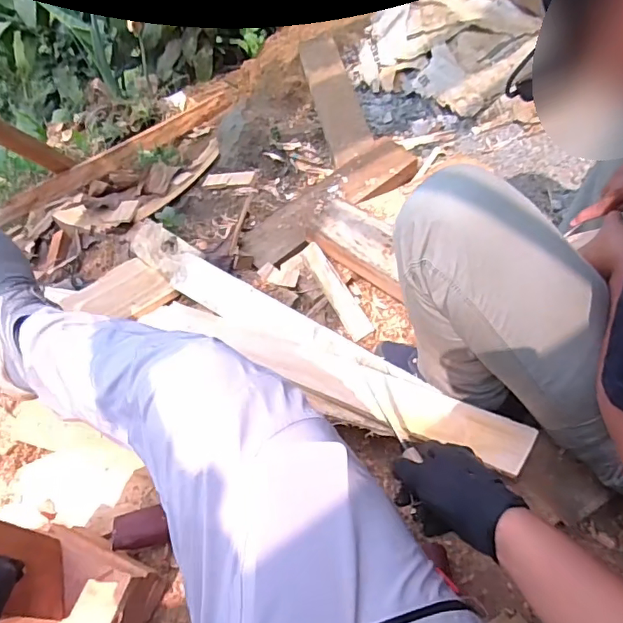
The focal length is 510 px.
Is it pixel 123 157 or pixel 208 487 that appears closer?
pixel 208 487

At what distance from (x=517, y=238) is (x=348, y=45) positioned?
1456 mm

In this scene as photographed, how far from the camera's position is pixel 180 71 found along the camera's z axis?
7.510 ft

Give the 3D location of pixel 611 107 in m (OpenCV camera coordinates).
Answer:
(0.313, -0.213, 0.533)

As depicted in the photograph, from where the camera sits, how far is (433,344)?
660mm

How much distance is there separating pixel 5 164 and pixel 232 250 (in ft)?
4.46

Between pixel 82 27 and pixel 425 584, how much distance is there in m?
1.98

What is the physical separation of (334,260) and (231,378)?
606mm

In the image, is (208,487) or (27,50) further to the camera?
(27,50)

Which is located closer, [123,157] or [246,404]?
[246,404]

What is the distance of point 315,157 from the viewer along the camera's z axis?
4.764 ft

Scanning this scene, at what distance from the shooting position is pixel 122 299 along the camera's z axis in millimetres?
1094

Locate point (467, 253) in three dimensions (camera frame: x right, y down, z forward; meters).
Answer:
(0.161, -0.060, 0.528)

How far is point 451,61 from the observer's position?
1442 mm

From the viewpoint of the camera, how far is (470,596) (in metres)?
0.71

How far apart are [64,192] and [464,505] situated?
1471mm

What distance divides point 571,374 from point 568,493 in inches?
9.57

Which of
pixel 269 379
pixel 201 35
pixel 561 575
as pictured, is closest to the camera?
pixel 561 575

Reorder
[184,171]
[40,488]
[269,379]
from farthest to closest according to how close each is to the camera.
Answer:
[184,171]
[40,488]
[269,379]

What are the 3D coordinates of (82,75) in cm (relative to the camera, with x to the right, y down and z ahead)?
(-108.9, -111.9, 242.8)

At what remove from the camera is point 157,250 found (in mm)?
1186

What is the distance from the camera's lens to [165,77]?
229.4cm

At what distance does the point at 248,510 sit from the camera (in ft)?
1.41
